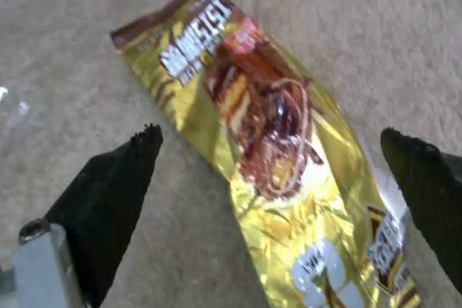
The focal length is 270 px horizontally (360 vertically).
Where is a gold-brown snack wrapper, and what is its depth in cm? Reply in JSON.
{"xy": [323, 238], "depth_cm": 10.0}
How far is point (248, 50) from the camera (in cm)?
14.2
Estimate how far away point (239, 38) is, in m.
0.149
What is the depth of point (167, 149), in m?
0.141
